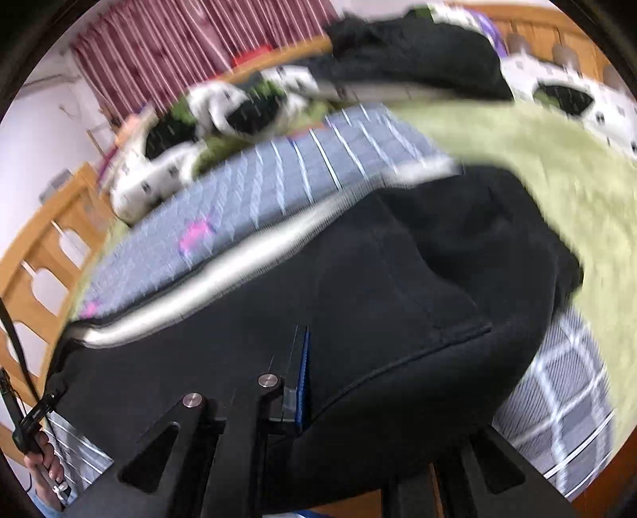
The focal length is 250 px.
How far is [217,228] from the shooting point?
1.178 feet

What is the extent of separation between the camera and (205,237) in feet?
1.173

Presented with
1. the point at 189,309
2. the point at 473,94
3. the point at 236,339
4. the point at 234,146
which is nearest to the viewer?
the point at 236,339

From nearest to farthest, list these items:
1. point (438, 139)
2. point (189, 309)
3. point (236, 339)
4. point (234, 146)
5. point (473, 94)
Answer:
point (236, 339) → point (189, 309) → point (438, 139) → point (473, 94) → point (234, 146)

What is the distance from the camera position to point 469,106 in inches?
15.04

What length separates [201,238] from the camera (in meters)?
0.361

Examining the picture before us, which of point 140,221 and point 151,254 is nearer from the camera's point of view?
point 151,254

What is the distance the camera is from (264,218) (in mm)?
322

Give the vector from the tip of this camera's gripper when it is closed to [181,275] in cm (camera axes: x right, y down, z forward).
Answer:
(-20.3, -3.0, 18.0)

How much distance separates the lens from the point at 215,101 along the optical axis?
0.433 m

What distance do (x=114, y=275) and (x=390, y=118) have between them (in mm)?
729

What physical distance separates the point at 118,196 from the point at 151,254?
0.337m

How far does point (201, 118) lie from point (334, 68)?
1.189 feet

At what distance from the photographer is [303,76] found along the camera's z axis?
49.1cm

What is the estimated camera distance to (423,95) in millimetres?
449

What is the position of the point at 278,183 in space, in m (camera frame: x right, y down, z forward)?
(-0.073, -0.141, 0.375)

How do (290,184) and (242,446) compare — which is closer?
(242,446)

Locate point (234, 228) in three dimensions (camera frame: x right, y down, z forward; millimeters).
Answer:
(-129, -62, 336)

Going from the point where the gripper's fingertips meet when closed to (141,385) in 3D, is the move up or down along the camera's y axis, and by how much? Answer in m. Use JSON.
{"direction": "down", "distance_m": 0.098}

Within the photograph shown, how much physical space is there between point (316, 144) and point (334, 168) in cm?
10.8

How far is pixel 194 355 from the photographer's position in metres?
0.203

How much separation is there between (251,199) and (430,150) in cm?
28.3

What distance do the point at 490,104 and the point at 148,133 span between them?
882 mm

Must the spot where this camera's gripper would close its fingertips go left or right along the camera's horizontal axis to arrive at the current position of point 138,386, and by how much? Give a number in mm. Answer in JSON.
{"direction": "left", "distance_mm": 223}

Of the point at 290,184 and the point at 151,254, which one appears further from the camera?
the point at 151,254

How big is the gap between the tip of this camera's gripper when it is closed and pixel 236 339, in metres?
0.101

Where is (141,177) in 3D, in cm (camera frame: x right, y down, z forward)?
(-49.0, -25.4, 49.2)
